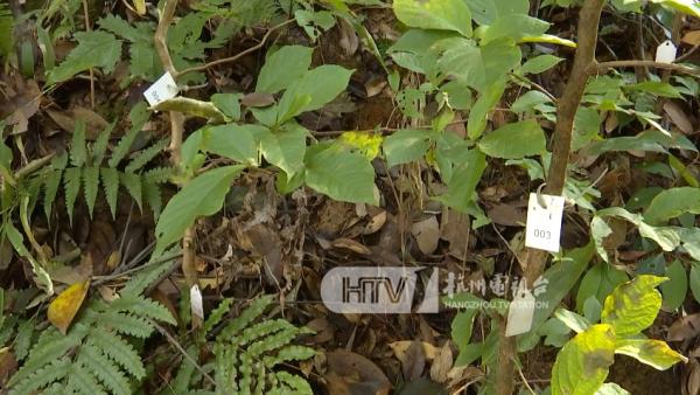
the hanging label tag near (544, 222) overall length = 59 mm
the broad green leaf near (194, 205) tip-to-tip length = 123 mm
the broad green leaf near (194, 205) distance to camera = 1126 mm
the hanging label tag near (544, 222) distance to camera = 1218 mm
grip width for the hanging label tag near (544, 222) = 36 mm
